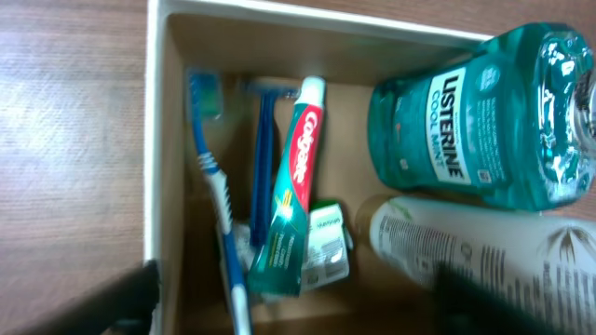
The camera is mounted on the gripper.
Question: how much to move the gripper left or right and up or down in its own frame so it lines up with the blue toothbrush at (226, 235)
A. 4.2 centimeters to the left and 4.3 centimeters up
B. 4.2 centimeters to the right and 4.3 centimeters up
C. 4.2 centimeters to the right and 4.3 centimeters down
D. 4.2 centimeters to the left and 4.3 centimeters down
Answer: D. 4.2 centimeters to the left and 4.3 centimeters down

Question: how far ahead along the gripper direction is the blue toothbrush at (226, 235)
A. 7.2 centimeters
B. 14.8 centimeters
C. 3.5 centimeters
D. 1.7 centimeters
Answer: A. 7.2 centimeters

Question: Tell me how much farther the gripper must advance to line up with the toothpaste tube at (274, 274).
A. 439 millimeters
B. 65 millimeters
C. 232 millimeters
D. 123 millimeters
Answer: B. 65 millimeters

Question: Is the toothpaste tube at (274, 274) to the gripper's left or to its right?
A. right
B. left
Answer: B. left

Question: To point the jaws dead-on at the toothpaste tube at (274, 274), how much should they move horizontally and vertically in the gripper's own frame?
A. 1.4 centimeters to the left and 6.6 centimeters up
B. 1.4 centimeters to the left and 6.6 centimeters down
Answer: B. 1.4 centimeters to the left and 6.6 centimeters down

